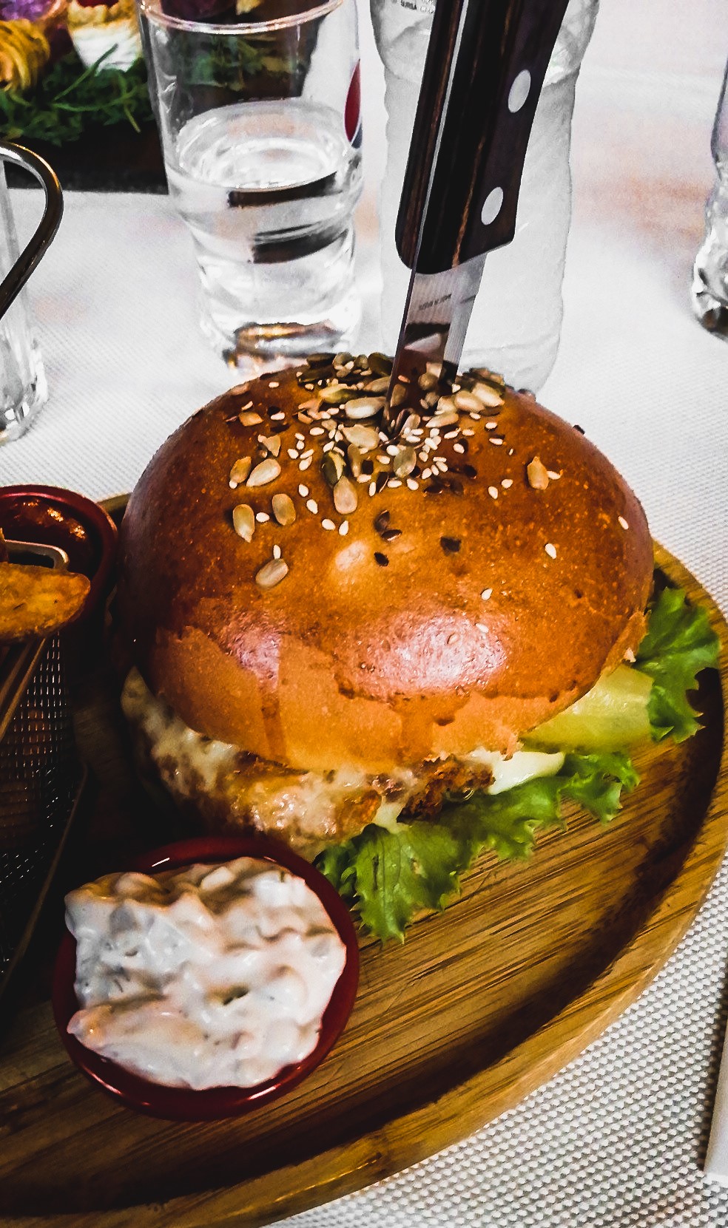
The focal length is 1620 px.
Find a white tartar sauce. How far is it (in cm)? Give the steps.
Pixel: (203, 971)
Edges: (78, 973), (341, 971)
Size in the image = sqrt((341 - 78)^2 + (973 - 971)^2) = 263 px
Physical size ≈ 5.0 cm
Distance from the camera = focal length * physical size / size in the image = 1620 * 5.0 / 263 = 30.8 cm
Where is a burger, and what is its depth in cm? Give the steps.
Pixel: (393, 624)
Edges: (123, 540), (694, 717)
Size in the image = sqrt((694 - 123)^2 + (717 - 540)^2) = 598 px
Physical size ≈ 12.9 cm
Distance from the camera = focal length * physical size / size in the image = 1620 * 12.9 / 598 = 34.9 cm
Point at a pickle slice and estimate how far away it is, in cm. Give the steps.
Pixel: (600, 716)
Edges: (525, 744), (651, 689)
Size in the image = sqrt((651 - 525)^2 + (744 - 689)^2) = 137 px
Physical size ≈ 3.2 cm
Distance from the camera = focal length * physical size / size in the image = 1620 * 3.2 / 137 = 37.8 cm
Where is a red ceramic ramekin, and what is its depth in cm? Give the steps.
Pixel: (213, 1096)
Edges: (122, 1103), (317, 869)
Size in the image = sqrt((317 - 122)^2 + (1103 - 869)^2) = 305 px
Physical size ≈ 5.9 cm
Distance from the camera = focal length * physical size / size in the image = 1620 * 5.9 / 305 = 31.3 cm
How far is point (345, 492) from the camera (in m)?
0.345
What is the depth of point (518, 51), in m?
0.302
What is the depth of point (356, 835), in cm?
35.9
